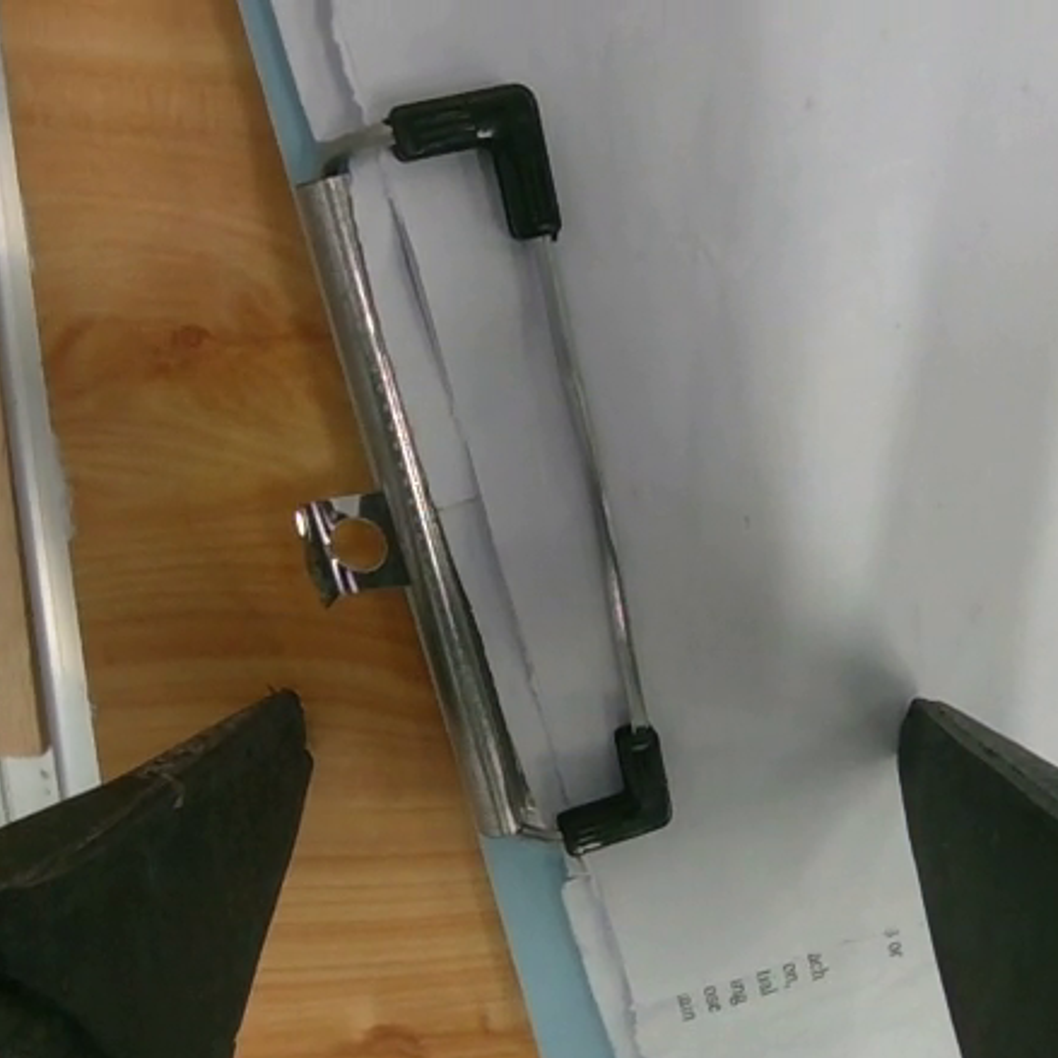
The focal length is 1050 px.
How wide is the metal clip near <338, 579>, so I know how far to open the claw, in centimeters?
approx. 1.2 cm
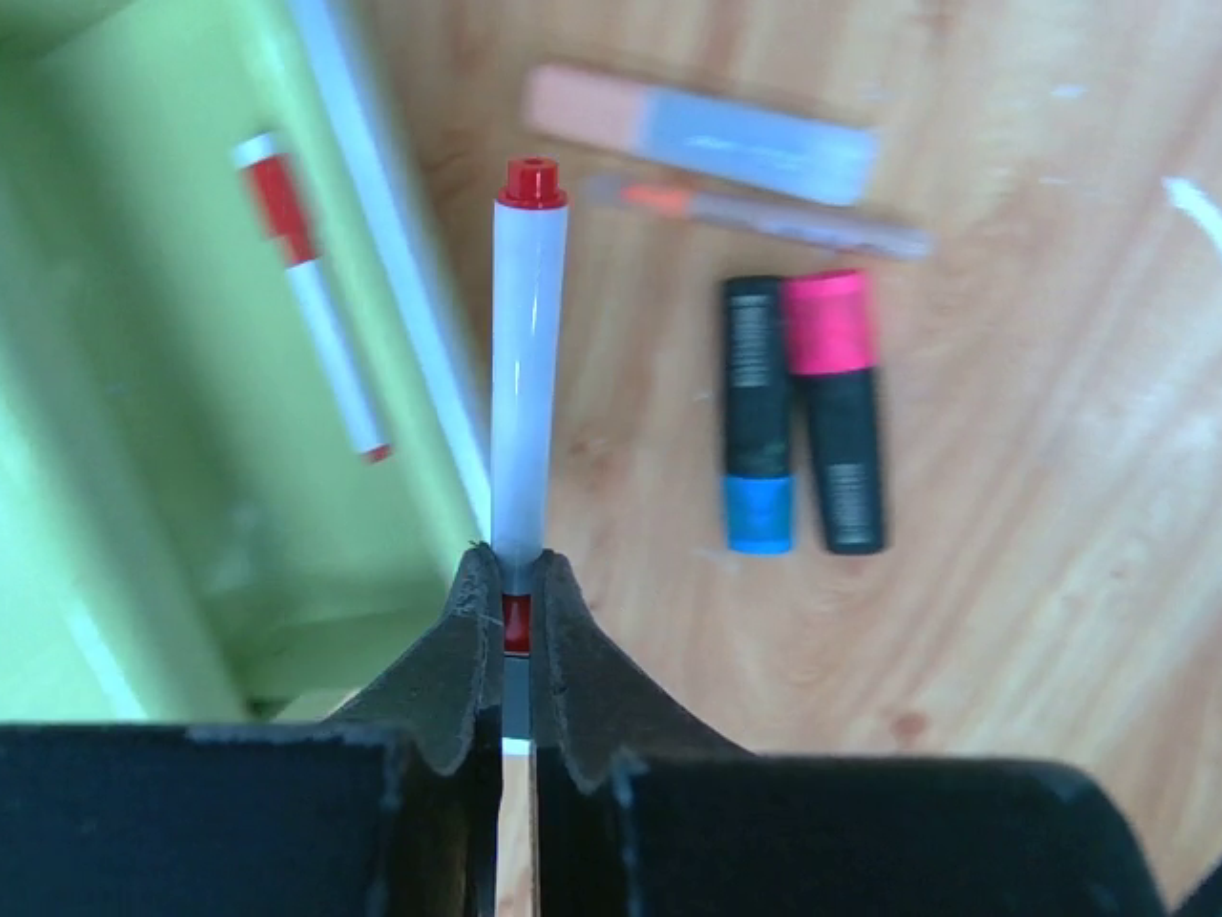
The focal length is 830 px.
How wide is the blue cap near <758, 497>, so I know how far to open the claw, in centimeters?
approx. 2.4 cm
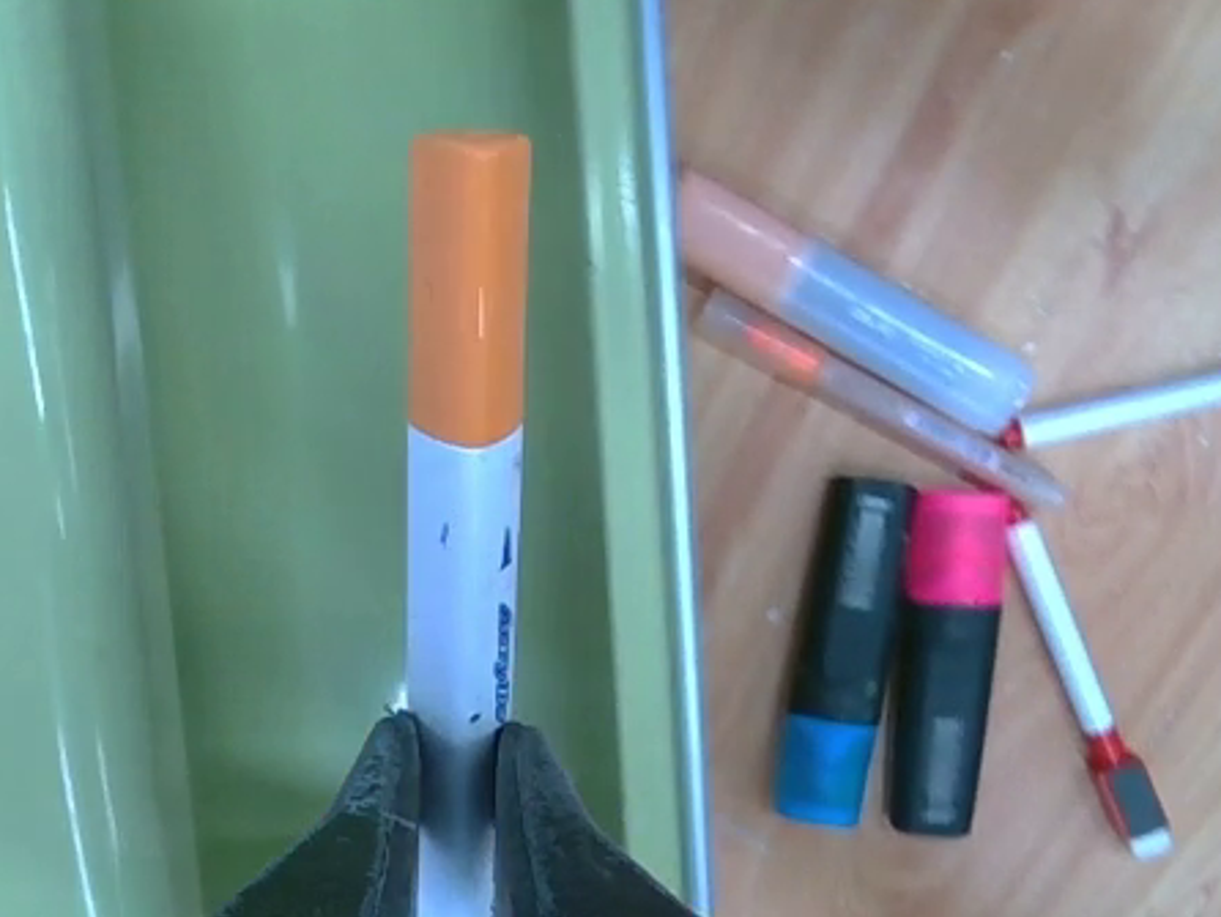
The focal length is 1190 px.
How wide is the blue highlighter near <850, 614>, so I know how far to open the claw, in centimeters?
approx. 2.6 cm
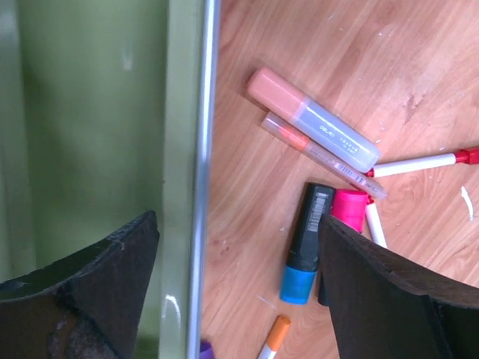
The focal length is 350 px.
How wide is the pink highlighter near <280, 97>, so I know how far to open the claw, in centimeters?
approx. 2.4 cm
